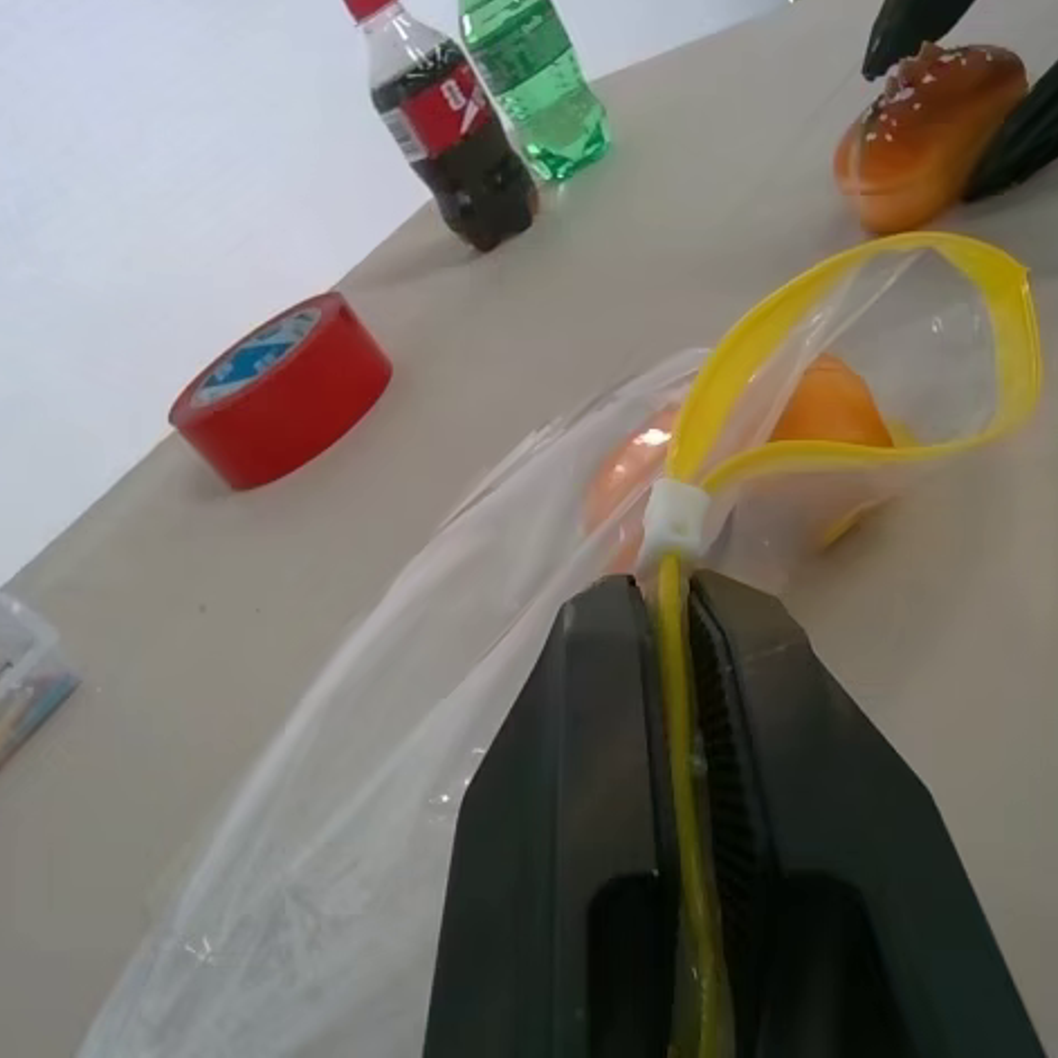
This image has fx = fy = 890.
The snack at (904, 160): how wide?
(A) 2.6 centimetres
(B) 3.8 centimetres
B
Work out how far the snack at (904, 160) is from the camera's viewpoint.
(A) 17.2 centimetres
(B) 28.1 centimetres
B
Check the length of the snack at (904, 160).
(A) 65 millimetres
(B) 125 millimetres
A
